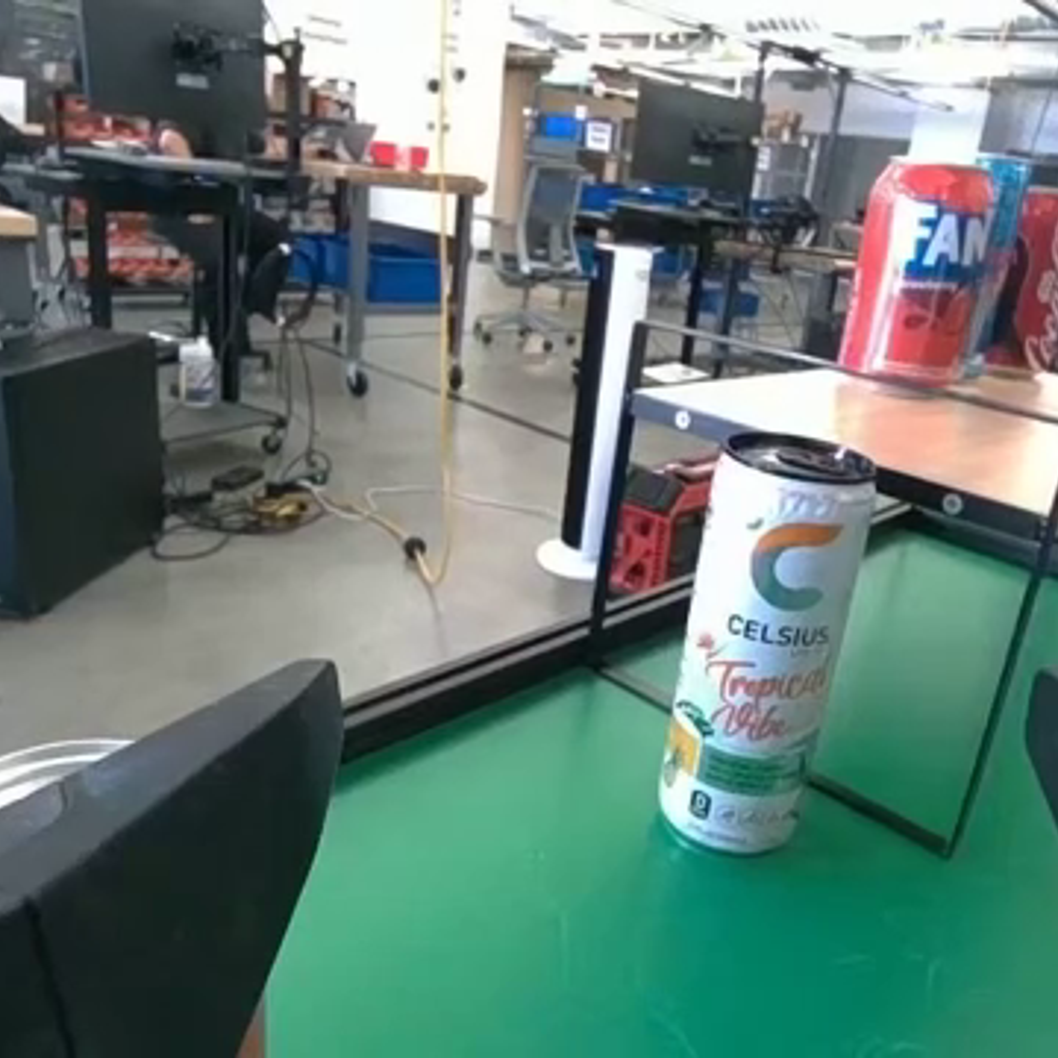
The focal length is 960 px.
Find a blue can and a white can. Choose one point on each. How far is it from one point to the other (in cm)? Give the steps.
Blue can: at (1009, 171), depth ≈ 51.7 cm
White can: at (792, 486), depth ≈ 31.2 cm
Gap across the image ≈ 24.4 cm
Depth gap = 51.7 - 31.2 = 20.5 cm
Distance = √(gap across the image² + depth gap²) = √(24.4² + 20.5²) = 31.9 cm
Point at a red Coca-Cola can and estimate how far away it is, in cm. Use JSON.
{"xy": [1053, 224], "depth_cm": 62.1}
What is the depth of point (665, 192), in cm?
355.9
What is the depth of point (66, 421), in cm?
200.4
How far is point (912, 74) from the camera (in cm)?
396.1
